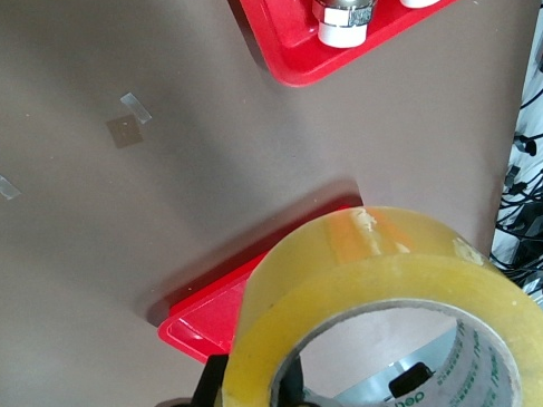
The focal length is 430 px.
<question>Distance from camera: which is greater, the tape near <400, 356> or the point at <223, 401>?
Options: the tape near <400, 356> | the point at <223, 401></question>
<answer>the tape near <400, 356></answer>
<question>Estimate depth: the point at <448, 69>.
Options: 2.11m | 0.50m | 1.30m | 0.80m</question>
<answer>0.50m</answer>
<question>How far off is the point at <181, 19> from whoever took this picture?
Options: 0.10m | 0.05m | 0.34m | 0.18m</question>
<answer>0.34m</answer>
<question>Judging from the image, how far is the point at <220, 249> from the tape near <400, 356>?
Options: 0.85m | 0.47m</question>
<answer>0.85m</answer>
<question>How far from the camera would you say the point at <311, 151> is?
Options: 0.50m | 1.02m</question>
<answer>0.50m</answer>
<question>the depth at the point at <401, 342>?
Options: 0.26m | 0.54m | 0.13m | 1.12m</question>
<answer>1.12m</answer>
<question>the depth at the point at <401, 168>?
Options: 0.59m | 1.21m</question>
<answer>0.59m</answer>
